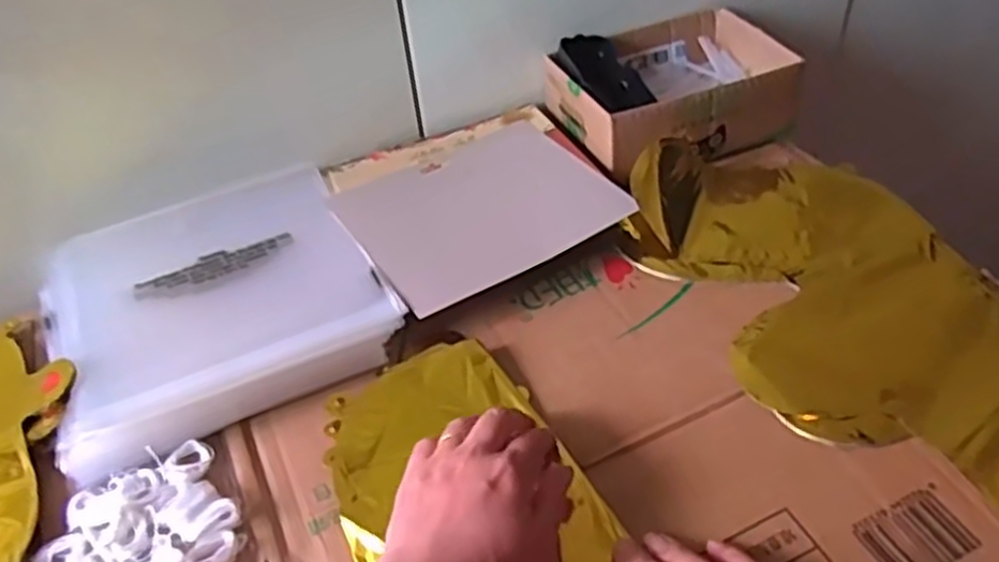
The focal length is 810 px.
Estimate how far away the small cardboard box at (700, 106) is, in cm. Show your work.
Edges: (563, 126), (804, 59)
Actual span ≈ 22.0 cm
Span in pixels = sqrt((804 - 563)^2 + (126 - 59)^2) = 250 px
Distance = focal length * actual span / span in pixels = 810 * 22.0 / 250 = 71.3 cm
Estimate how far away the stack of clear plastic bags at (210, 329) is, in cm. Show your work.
Edges: (55, 454), (404, 306)
Actual span ≈ 27.1 cm
Span in pixels = sqrt((404 - 55)^2 + (454 - 306)^2) = 379 px
Distance = focal length * actual span / span in pixels = 810 * 27.1 / 379 = 57.9 cm
